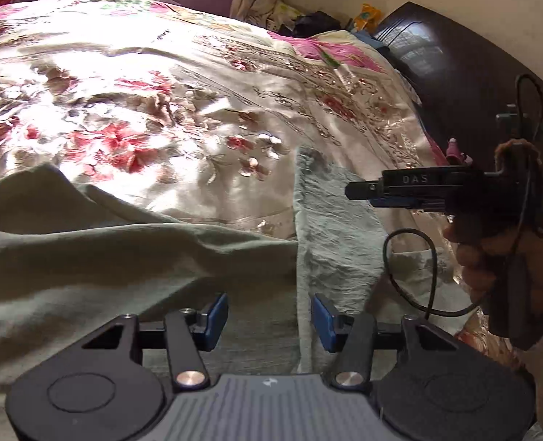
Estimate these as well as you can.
> What's farther from the viewpoint: the green pants at (129, 245) or the spot at pixel (389, 215)?
The spot at pixel (389, 215).
> Please compare the spot at pixel (178, 128) and the spot at pixel (331, 312) and say which is nearer to the camera.
The spot at pixel (331, 312).
> Tell me the distance from the camera to the spot at pixel (355, 359).
6.4 cm.
> How far are the green pants at (129, 245) and the spot at pixel (178, 128) from each other?
20.1 cm.
> Estimate how far from the lens the spot at pixel (167, 203) is.
23.1 cm.
> Is the separation between the spot at pixel (267, 103) and the camera under 20 cm?
No.
> Give an estimate of the distance between the spot at pixel (267, 103) and the spot at pixel (495, 258).
44.2 cm.
> Tell me the distance from the viewpoint to the spot at pixel (495, 258).
16.9 cm.
